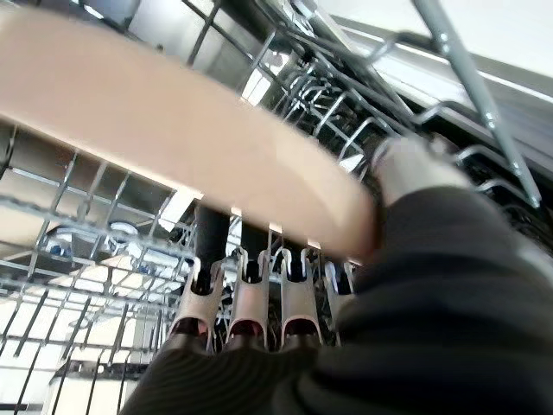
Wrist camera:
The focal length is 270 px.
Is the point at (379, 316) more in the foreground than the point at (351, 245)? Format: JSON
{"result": true}
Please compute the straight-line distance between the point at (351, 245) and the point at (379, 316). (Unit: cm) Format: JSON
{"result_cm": 4.0}
